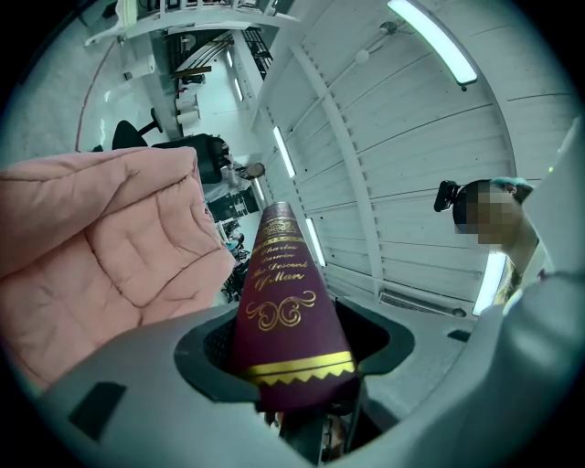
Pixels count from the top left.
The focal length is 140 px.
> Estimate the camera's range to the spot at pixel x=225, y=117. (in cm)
360.9 cm
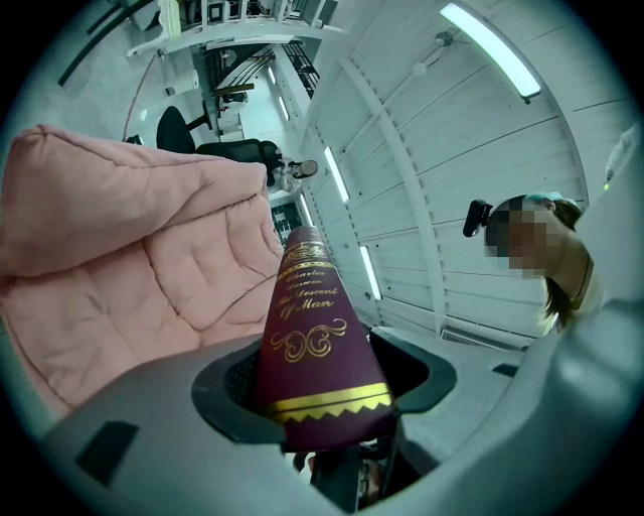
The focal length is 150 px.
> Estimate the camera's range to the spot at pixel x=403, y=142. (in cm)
175.5 cm
